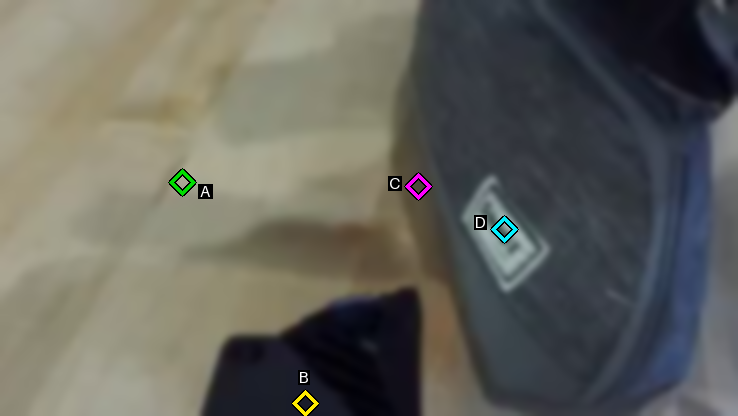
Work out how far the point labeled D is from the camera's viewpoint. roughly 232 mm
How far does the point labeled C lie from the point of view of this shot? roughly 322 mm
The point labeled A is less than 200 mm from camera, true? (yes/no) no
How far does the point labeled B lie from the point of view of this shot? roughly 109 mm
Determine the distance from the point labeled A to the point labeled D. roughly 154 mm
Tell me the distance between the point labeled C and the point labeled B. roughly 219 mm
